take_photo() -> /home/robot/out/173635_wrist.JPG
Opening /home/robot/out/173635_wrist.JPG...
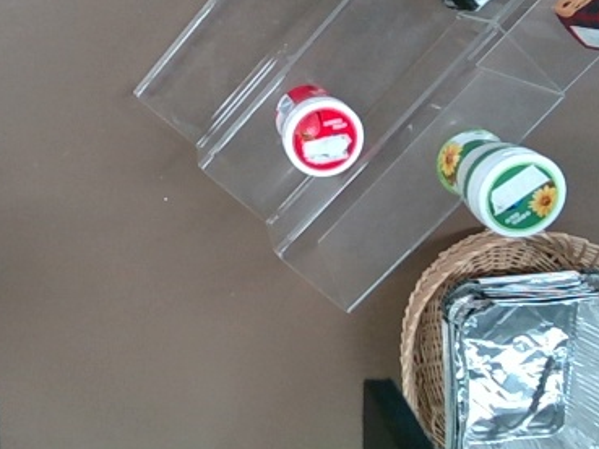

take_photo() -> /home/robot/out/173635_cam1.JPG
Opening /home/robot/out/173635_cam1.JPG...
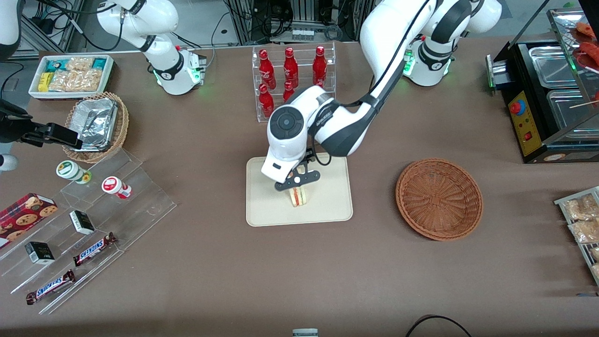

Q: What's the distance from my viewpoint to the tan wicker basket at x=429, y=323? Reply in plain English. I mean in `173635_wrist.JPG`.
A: Maybe 0.675 meters.
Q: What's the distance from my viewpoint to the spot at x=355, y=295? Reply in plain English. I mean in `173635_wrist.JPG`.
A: About 0.554 meters.
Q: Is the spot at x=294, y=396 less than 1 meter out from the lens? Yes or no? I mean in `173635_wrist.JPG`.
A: Yes
